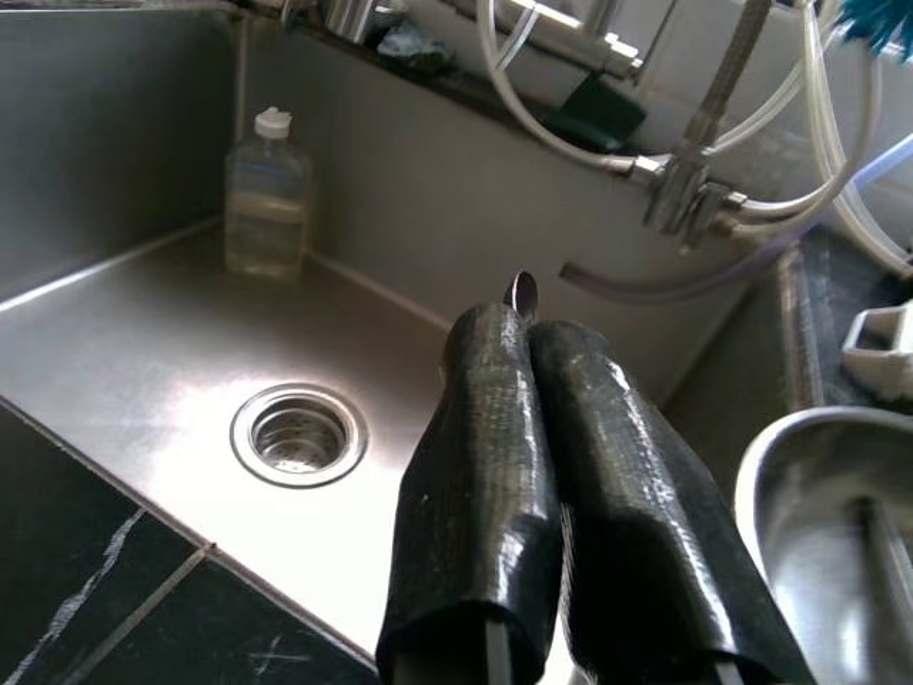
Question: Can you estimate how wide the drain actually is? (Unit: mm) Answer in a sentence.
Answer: The drain measures 103 mm across.

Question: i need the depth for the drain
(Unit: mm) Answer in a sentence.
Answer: The camera sees the drain at a depth of 473 mm.

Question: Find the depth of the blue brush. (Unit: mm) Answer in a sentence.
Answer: The camera sees the blue brush at a depth of 287 mm.

